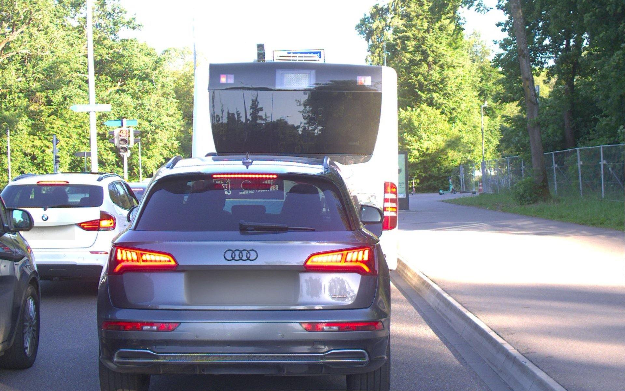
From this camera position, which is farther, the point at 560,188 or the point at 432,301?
the point at 560,188

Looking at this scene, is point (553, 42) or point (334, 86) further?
point (553, 42)

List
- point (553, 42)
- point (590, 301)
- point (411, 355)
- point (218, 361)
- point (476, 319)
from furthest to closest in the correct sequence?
1. point (553, 42)
2. point (590, 301)
3. point (476, 319)
4. point (411, 355)
5. point (218, 361)

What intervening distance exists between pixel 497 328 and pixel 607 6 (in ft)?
106

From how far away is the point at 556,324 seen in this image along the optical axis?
32.8 ft

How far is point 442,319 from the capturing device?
11813 millimetres

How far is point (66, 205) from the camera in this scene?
13.1 metres

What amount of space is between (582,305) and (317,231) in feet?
18.2

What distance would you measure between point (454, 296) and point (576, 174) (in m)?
33.3

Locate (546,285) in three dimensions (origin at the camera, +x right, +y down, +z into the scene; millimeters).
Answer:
(2827, 1115, 13339)

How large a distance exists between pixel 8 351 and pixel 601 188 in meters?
33.4

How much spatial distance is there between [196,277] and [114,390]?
3.69ft

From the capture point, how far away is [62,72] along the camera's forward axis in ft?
227

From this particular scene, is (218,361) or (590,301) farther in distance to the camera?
(590,301)

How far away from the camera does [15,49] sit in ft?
240

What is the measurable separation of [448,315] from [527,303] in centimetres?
94

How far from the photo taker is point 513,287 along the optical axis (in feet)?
43.2

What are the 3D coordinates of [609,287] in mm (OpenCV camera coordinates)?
(3444, 1093, 12857)

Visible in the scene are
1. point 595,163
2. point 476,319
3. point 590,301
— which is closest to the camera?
point 476,319

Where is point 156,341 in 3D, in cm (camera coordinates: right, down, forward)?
(-90, 87, 651)

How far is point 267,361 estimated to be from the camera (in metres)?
6.54

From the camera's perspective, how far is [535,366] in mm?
8005

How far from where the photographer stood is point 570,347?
344 inches
